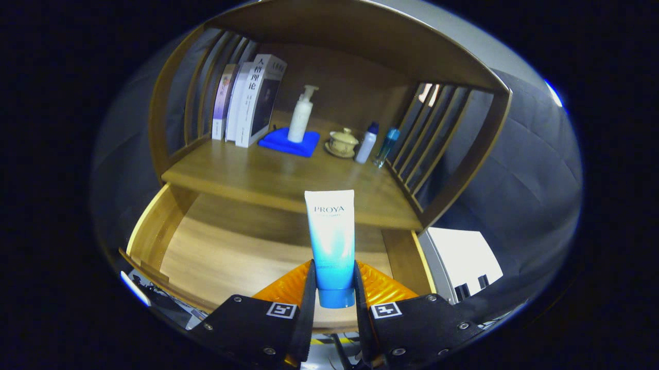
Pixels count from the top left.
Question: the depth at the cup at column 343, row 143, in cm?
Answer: About 41.0 cm

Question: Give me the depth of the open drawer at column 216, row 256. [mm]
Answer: About 237 mm

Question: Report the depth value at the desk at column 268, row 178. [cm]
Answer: About 29.2 cm

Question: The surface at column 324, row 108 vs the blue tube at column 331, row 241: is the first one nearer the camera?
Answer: No

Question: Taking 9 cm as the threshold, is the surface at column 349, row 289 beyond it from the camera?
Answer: Yes

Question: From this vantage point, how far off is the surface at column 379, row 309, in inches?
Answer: About 2.4 in

